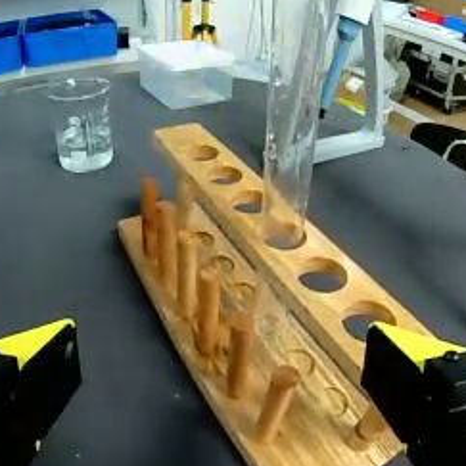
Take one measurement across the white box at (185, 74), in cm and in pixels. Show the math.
True span ~ 13.8 cm
Endpoints: (140, 74), (233, 74)
Apparent span = 233 - 140 = 93 px
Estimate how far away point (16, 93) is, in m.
0.61
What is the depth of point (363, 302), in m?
0.15
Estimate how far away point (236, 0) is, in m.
2.43
